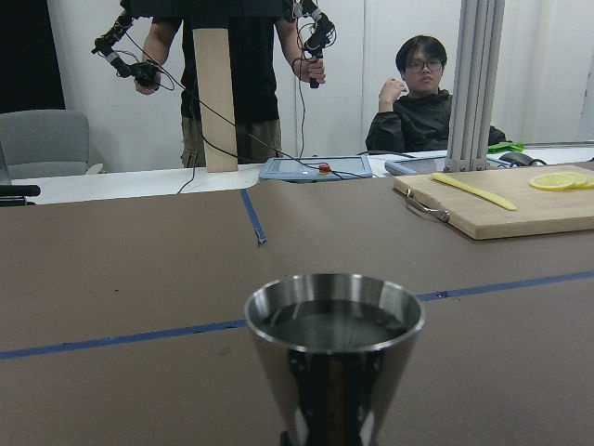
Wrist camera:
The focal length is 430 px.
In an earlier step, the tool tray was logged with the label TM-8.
**Looking at this photo, would you say the standing person at x=255, y=79 is nearer to the camera than the small silvery steel hourglass jigger at x=334, y=357? Reply YES or NO.**
NO

**What's the straight distance from the small silvery steel hourglass jigger at x=334, y=357 over to the spot at x=563, y=88? No need to be exact.**
2.7 m

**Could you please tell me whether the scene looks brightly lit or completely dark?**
Brightly lit

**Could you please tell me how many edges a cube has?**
12 edges

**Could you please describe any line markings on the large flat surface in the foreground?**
Strips of blue tape form lines across it.

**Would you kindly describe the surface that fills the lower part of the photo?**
It is a flat brown tabletop or covering.

**Quick one: depth of the seated person at x=422, y=103? No need to be exact.**
1.8 m

**If I'm looking through this camera, how far away is the spot at x=563, y=88? No need to be exact.**
2.3 m

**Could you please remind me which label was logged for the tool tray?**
TM-8

